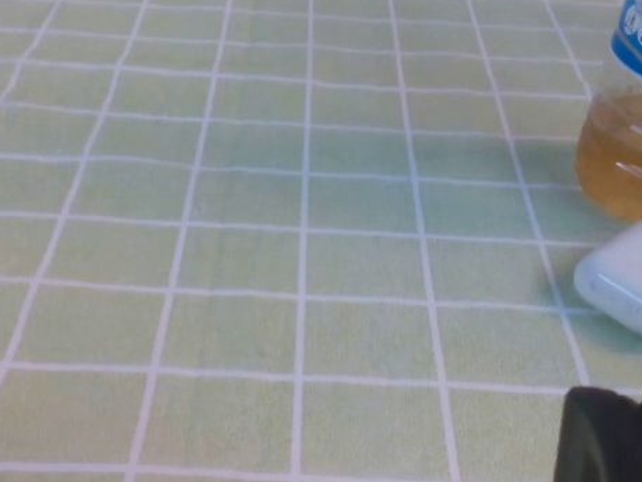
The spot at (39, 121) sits thirty-nine centimetres from the camera.
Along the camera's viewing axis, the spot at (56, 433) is twenty-six centimetres out.
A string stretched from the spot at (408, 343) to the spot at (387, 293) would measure three centimetres.
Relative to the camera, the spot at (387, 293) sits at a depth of thirty-one centimetres.
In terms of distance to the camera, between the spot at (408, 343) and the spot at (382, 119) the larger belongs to the spot at (382, 119).
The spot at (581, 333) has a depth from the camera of thirty centimetres.
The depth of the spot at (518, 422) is twenty-seven centimetres.
